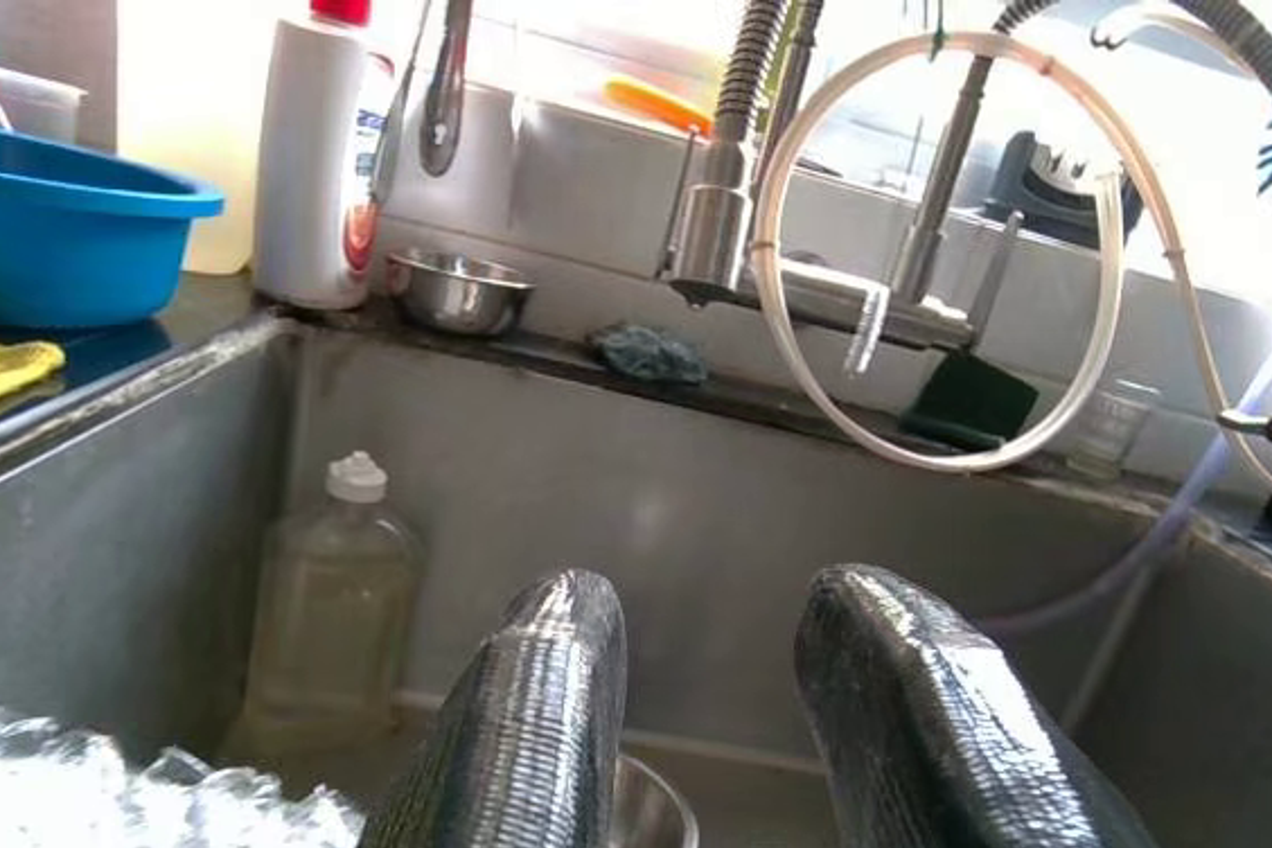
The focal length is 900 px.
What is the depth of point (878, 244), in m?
0.534
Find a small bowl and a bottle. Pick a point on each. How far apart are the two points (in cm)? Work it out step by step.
Small bowl: pixel (458, 292), depth ≈ 48.6 cm
Bottle: pixel (325, 619), depth ≈ 47.7 cm
Offset in the image plane ≈ 19.0 cm
Depth offset = 48.6 - 47.7 = 0.9 cm
Straight-line distance = √(offset in the image plane² + depth offset²) = √(19.0² + 0.9²) = 19.0 cm
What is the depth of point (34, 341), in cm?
31.8
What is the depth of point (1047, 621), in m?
0.574
